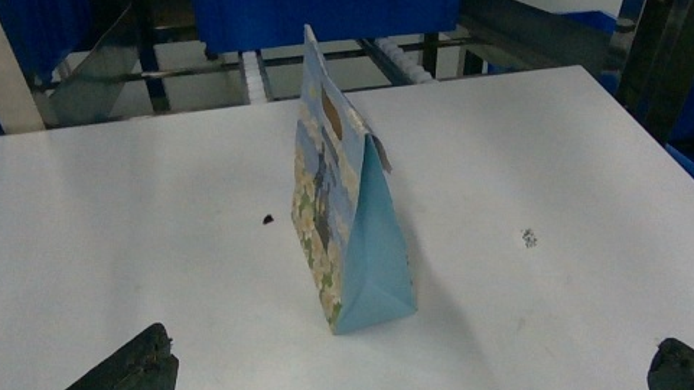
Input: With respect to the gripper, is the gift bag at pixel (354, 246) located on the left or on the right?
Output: left
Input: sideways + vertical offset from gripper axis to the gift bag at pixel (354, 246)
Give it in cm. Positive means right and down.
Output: -1.6, 10.8
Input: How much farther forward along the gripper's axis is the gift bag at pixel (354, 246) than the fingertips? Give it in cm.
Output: 19.5
